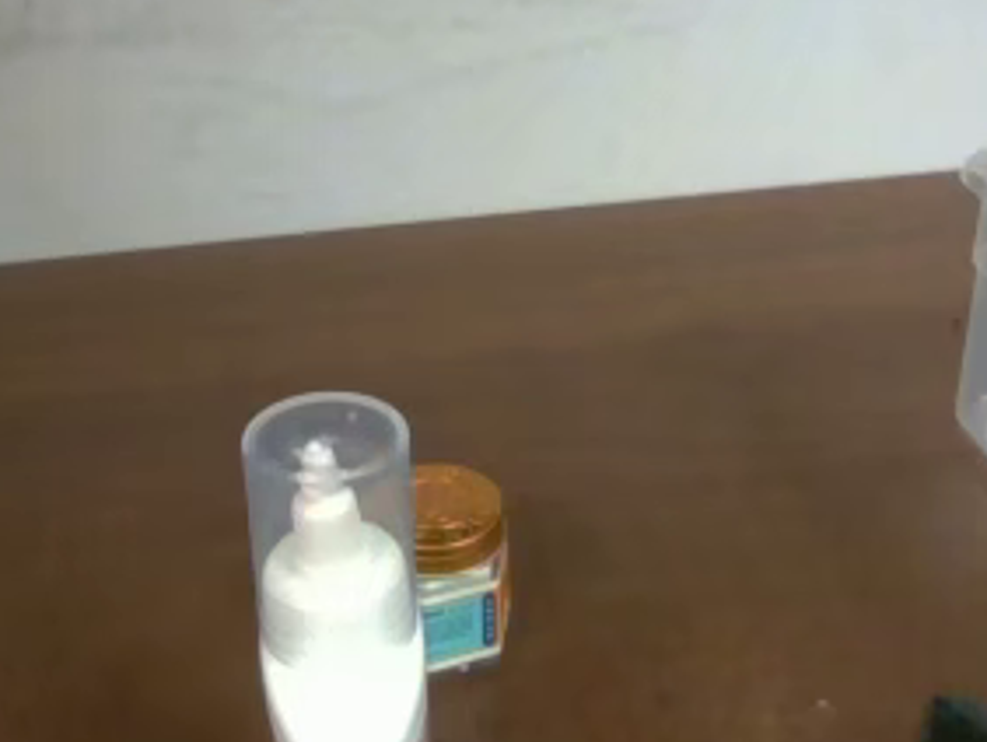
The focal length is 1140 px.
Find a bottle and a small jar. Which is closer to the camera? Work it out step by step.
Bottle: at (327, 442), depth ≈ 19.2 cm
Small jar: at (456, 498), depth ≈ 31.7 cm
Comparison: 19.2 < 31.7
Answer: bottle
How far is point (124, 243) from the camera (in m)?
0.635
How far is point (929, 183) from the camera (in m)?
0.616
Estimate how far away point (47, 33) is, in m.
0.576
